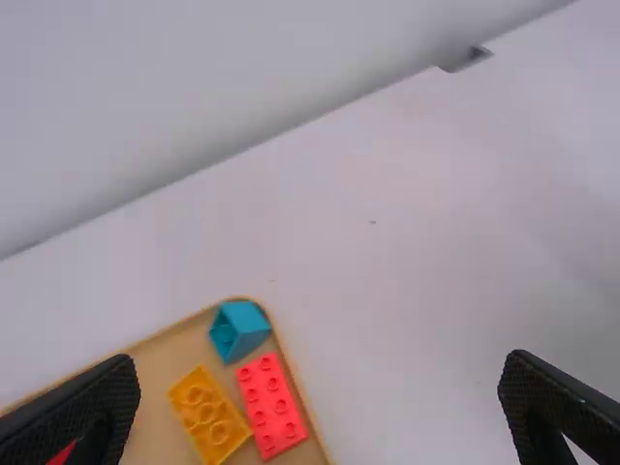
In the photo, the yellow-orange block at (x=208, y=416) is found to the left of the gripper.
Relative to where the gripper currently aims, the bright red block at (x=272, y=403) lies 31 millimeters to the left and 140 millimeters down.
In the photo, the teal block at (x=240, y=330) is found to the left of the gripper.
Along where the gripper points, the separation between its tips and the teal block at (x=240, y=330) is 143 millimeters.
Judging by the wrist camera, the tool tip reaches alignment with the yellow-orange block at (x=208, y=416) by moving down.
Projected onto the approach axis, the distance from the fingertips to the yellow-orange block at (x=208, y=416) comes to 99 millimeters.
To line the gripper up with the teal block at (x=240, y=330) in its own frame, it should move 56 millimeters to the left and 107 millimeters down.
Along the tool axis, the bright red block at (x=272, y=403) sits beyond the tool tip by 108 millimeters.
